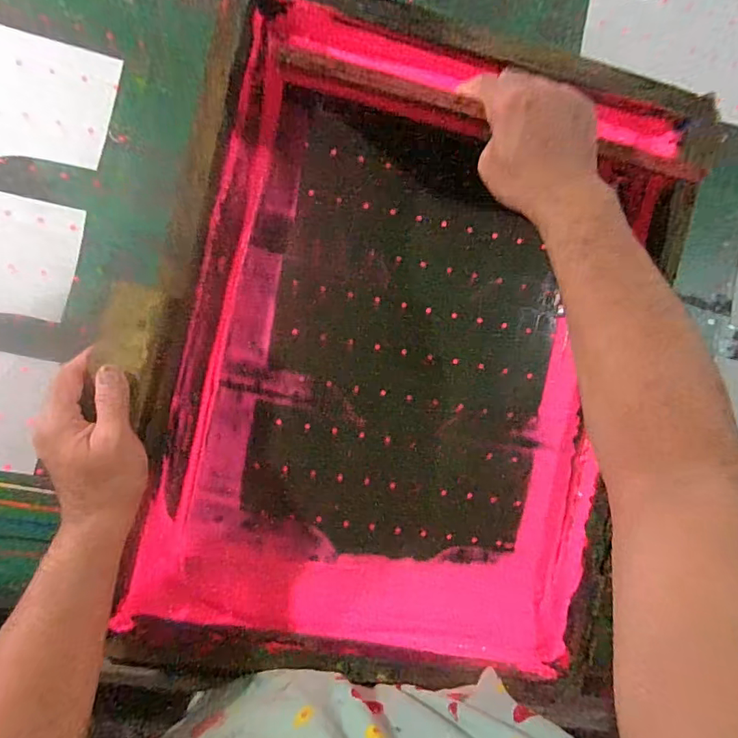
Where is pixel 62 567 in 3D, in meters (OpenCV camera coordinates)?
(-0.228, 0.150, 0.354)

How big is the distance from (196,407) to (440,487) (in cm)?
27.3

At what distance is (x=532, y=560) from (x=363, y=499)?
0.673ft

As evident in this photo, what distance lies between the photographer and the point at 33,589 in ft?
1.14

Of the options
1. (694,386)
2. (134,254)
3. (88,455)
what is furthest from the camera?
(134,254)

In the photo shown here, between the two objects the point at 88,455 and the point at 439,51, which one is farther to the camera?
the point at 439,51

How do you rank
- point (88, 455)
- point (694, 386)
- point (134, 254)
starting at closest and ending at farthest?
point (694, 386)
point (88, 455)
point (134, 254)

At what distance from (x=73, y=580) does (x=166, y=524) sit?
0.399 feet

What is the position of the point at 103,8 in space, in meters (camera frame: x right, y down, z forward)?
(-0.260, -0.352, 0.492)

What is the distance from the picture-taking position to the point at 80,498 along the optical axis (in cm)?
36.9

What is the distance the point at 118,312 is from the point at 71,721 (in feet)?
1.01

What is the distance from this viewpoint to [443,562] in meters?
0.52

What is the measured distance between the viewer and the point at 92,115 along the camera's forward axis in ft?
1.60

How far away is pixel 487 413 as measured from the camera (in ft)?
1.72

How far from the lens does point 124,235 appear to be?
482mm

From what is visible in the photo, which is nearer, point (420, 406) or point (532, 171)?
point (532, 171)

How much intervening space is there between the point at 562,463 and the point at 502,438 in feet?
0.25

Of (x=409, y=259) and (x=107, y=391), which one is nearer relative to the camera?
(x=107, y=391)

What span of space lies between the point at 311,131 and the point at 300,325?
0.20 meters

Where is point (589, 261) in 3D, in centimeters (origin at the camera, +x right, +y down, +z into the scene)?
(16.4, -7.9, 35.2)

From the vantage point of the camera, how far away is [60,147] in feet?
1.58

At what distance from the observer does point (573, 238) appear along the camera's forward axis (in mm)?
360

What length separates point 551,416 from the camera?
53.1 centimetres
